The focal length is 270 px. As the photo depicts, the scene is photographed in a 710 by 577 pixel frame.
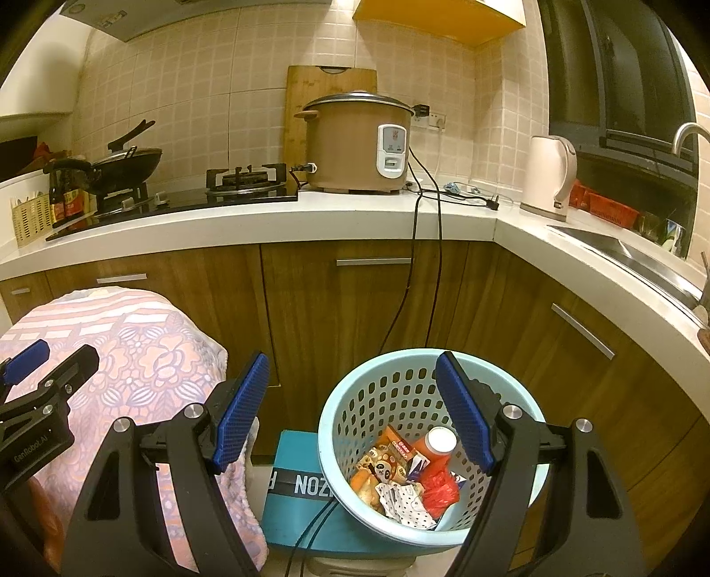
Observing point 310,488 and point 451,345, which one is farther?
point 451,345

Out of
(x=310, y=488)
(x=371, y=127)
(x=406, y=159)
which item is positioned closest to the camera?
(x=310, y=488)

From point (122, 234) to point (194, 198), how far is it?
224 millimetres

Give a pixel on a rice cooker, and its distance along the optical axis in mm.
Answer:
[360, 141], 521 mm

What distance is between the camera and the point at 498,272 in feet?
1.673

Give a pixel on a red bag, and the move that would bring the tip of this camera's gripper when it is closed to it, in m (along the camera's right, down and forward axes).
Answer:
[437,486], offset (0.123, 0.260, 0.188)

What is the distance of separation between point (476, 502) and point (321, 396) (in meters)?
0.433

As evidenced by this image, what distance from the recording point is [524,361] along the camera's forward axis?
433 mm

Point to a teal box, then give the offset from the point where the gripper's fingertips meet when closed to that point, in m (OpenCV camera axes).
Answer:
(297, 484), offset (-0.105, 0.321, 0.269)

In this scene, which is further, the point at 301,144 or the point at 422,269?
the point at 301,144

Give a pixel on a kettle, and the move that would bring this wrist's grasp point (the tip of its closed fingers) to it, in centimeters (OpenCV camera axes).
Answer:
(550, 177), offset (53.4, -34.0, 42.8)

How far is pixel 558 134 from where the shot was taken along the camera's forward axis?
771 millimetres

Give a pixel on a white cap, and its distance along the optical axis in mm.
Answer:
[439, 442], 359 mm

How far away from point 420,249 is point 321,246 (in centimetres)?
18.1

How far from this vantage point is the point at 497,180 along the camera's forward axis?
854 mm

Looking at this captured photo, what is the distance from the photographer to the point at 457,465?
1.206 feet

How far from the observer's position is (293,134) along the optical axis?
2.600 ft

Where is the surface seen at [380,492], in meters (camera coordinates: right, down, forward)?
(0.033, 0.263, 0.279)

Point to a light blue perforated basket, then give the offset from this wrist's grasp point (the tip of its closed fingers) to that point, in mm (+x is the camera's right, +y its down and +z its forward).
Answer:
[391,377], offset (50, 88, 238)

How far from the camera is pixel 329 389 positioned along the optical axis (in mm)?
613

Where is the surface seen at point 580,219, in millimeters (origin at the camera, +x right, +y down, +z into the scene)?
(738, -226, 644)

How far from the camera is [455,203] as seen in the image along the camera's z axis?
561 millimetres

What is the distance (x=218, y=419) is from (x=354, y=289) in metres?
0.436
